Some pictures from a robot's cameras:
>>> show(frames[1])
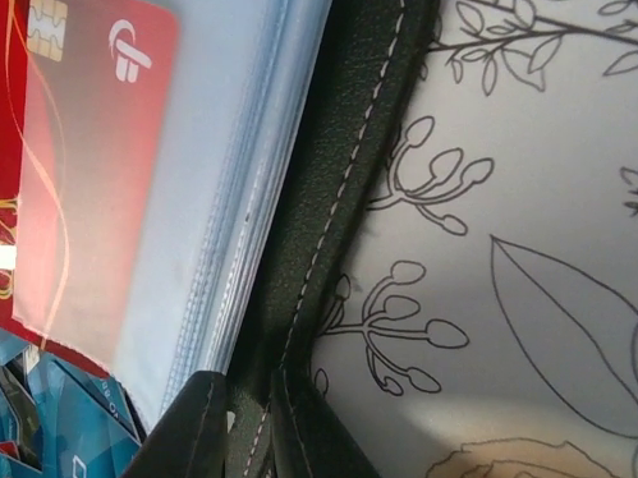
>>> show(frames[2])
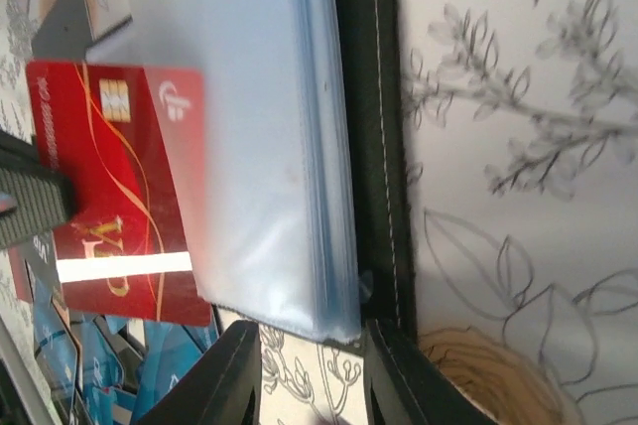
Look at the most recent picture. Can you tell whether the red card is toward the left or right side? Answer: left
